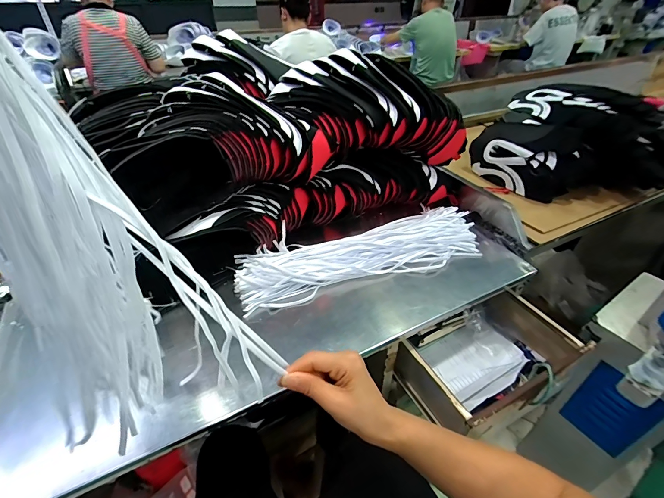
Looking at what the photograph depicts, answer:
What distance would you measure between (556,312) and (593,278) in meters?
0.234

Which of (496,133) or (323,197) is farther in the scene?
(496,133)

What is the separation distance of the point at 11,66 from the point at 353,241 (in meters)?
0.600

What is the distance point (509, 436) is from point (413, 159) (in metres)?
1.024

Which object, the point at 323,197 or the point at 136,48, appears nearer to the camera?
the point at 323,197

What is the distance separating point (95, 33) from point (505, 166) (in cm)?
214.5

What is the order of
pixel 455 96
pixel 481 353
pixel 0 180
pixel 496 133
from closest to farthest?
pixel 0 180 < pixel 481 353 < pixel 496 133 < pixel 455 96

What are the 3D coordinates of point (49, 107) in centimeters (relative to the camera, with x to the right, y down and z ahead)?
(-17.4, -8.7, 20.9)

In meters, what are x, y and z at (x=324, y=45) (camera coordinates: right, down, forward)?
(-0.042, -1.212, 2.010)

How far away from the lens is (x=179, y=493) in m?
0.846

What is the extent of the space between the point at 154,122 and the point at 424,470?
2.181ft

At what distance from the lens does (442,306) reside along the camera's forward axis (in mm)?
651

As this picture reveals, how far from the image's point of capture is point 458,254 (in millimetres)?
753

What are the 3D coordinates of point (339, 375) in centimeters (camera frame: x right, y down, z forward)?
(0.7, 12.5, 33.5)

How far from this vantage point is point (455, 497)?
1.130 feet

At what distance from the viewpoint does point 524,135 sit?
0.949 meters

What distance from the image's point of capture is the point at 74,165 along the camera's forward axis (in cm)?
21.8

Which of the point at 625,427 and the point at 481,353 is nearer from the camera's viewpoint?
the point at 481,353

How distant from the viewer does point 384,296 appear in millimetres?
659

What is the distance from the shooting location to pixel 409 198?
91.0 centimetres

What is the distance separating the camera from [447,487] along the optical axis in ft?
1.132

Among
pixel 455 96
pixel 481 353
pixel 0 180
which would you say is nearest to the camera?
pixel 0 180

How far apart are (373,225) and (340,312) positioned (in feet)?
1.190
